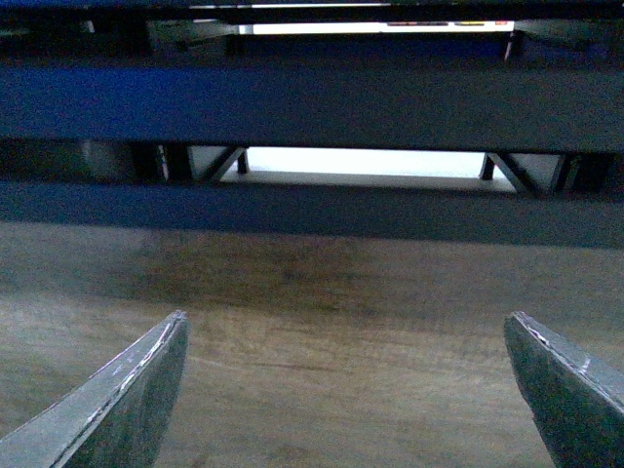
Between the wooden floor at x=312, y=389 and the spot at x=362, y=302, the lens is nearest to the spot at x=362, y=302.
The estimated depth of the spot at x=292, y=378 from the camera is 28.2 centimeters.
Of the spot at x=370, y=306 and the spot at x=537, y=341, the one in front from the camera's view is the spot at x=537, y=341.
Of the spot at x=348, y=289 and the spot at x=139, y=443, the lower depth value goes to the spot at x=139, y=443.
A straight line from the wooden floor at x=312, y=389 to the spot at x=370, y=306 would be 8.8 centimeters long.
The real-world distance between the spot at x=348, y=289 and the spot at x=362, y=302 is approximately 1.3 centimeters.
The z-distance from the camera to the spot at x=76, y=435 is 6.1 centimeters.
